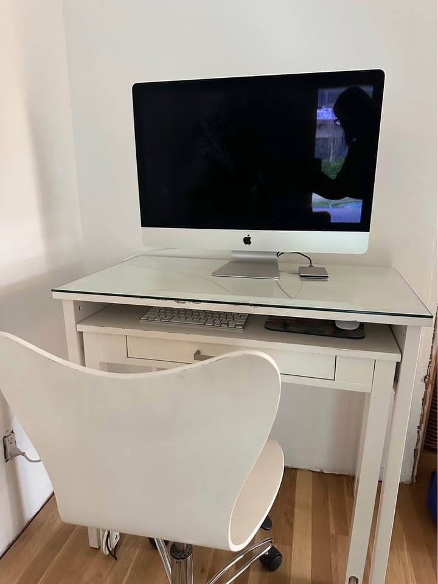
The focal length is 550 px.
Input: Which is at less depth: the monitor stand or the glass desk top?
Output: the glass desk top
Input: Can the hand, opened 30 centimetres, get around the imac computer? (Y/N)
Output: N
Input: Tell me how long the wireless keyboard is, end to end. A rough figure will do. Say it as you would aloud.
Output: twenty-six centimetres
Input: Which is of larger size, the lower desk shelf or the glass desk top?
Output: the glass desk top
